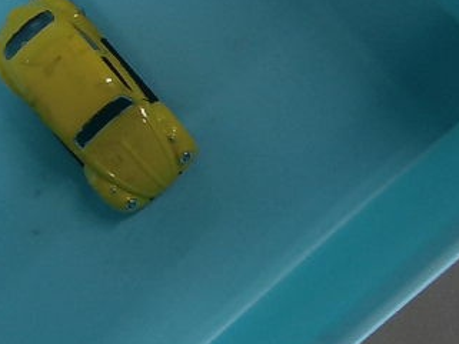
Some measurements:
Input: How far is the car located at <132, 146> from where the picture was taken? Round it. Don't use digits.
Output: Twenty-nine centimetres.
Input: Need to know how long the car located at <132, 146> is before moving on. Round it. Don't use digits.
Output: Eleven centimetres.
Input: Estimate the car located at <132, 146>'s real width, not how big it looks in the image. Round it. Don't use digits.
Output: Five centimetres.
